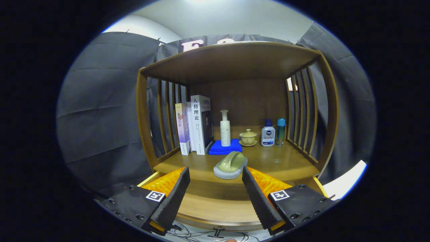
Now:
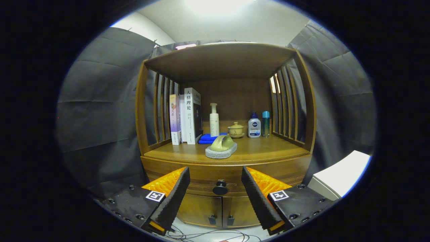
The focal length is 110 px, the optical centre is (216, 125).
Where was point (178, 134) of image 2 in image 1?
[187, 144]
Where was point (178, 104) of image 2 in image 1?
[186, 113]
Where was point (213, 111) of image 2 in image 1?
[224, 119]
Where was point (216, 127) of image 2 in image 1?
[227, 135]
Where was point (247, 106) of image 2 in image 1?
[261, 110]
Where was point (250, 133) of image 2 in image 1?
[263, 141]
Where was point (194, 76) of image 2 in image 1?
[202, 79]
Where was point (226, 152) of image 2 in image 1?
[234, 173]
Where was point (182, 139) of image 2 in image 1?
[192, 149]
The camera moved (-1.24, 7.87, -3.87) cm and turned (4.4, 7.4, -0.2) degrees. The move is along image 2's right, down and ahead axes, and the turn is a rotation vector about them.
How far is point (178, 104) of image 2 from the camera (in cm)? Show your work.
Match in image 1: (186, 113)
Lens distortion: too large to triangulate
Depth ≈ 45.7 cm
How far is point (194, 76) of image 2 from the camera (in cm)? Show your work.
Match in image 1: (202, 79)
Lens distortion: too large to triangulate
Depth ≈ 51.5 cm
